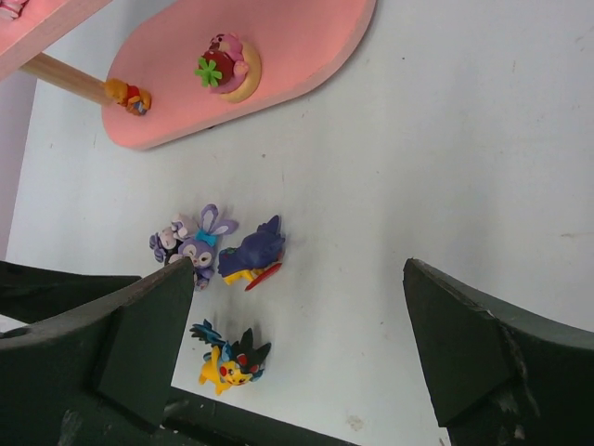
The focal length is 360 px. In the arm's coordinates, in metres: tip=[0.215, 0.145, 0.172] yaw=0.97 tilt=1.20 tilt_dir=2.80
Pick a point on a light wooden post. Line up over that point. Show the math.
Light wooden post: pixel (44, 67)
Going straight down, the gripper lands at: (411, 286)
Offset right in the picture ≈ -0.364 m
Offset up in the picture ≈ 0.255 m
Picture right, in the arm's axes = (cos(yaw), sin(yaw)) = (cos(0.97), sin(0.97)) = (0.565, 0.825)
Picture up, in the arm's axes = (-sin(yaw), cos(yaw)) = (-0.825, 0.565)
Move = offset right × picture right + offset up × picture up = -0.364 × (0.565, 0.825) + 0.255 × (-0.825, 0.565) = (-0.416, -0.156) m
Target = tip + move = (0.215, 0.145) + (-0.416, -0.156) = (-0.201, -0.011) m
Length of the move = √((-0.416)² + (-0.156)²) = 0.444 m
Already lined up (within 0.02 m)? 0.444 ≥ 0.02, so no
